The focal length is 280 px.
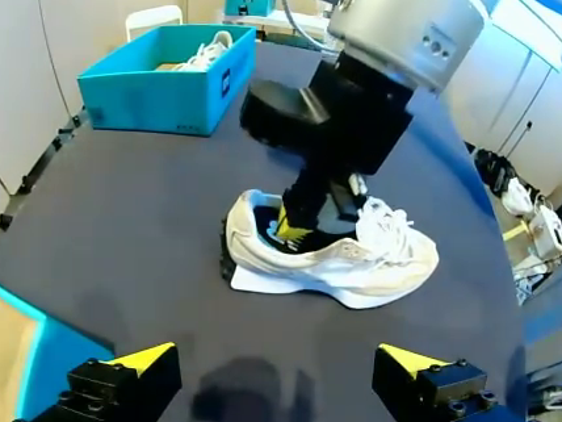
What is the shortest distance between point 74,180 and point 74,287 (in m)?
0.226

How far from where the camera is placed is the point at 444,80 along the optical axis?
14.5cm

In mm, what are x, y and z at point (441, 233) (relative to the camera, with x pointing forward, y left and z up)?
(436, -287, -33)

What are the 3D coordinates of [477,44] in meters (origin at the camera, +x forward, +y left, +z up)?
(1.418, -1.459, 1.321)

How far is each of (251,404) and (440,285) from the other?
321 millimetres

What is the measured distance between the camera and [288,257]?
0.900 feet

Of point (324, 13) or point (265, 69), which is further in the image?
point (324, 13)

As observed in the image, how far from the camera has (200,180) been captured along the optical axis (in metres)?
0.440

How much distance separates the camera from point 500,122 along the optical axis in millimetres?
1742

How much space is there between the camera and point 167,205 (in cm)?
40.1

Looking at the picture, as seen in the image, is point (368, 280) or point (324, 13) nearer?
point (368, 280)

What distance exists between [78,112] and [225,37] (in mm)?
1938

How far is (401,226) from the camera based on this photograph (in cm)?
31.3

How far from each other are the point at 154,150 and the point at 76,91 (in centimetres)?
203.0

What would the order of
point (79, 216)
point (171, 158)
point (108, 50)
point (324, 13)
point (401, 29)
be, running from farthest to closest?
1. point (108, 50)
2. point (324, 13)
3. point (171, 158)
4. point (79, 216)
5. point (401, 29)

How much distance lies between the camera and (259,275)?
0.308 metres

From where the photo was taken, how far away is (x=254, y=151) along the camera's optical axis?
49.9 centimetres
